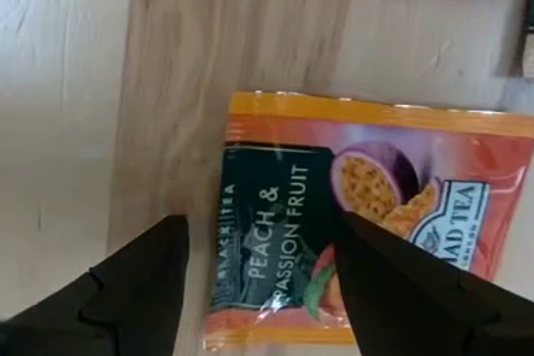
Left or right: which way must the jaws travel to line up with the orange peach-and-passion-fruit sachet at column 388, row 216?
Right.
